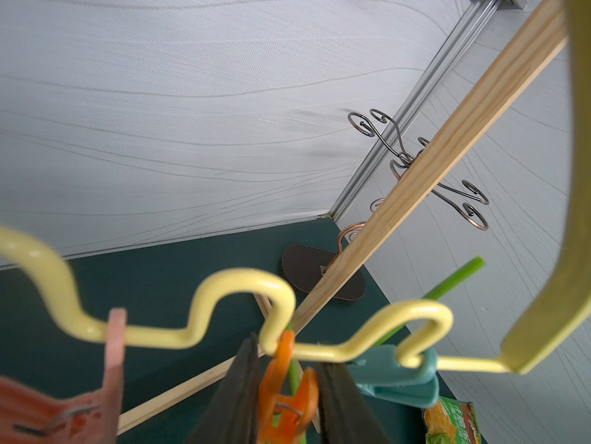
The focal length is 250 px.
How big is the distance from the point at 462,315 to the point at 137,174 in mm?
678

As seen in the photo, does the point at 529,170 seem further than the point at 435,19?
Yes

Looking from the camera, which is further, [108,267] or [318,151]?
[318,151]

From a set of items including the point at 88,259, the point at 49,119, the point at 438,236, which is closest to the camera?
the point at 49,119

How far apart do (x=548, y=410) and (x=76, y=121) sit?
2.775 feet

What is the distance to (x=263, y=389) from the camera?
0.08m

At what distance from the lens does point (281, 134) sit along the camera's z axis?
0.44 m

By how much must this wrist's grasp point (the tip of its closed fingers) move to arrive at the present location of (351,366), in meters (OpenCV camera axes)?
(0.025, 0.008, 0.007)

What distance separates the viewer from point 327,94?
1.387 feet

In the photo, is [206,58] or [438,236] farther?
[438,236]

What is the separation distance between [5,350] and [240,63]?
449mm

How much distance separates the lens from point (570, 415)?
0.44 metres

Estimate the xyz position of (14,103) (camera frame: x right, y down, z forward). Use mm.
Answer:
(-290, -114, 245)

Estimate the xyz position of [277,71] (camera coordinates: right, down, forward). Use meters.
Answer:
(-0.026, -0.202, 0.351)

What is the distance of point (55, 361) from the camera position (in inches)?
12.45

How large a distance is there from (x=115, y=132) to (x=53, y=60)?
8.7 cm

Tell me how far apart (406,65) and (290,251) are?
41.3cm

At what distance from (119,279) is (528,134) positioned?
2.389ft

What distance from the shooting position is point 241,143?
41.7cm

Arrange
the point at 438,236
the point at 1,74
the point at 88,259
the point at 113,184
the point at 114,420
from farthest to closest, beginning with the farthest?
the point at 438,236 > the point at 88,259 > the point at 113,184 > the point at 1,74 > the point at 114,420

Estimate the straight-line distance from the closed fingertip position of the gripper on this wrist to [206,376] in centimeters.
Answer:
31.3

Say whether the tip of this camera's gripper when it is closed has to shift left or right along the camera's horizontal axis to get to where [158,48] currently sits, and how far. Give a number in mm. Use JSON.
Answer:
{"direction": "left", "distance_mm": 151}

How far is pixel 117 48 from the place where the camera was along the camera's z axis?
25.0 cm

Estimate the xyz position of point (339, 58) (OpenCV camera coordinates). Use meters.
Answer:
(0.068, -0.238, 0.380)

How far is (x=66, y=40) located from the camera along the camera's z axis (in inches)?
9.01

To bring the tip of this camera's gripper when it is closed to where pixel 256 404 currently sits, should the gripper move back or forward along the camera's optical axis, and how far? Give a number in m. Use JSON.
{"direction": "back", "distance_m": 0.021}

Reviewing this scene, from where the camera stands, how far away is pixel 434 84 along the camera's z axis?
507 millimetres
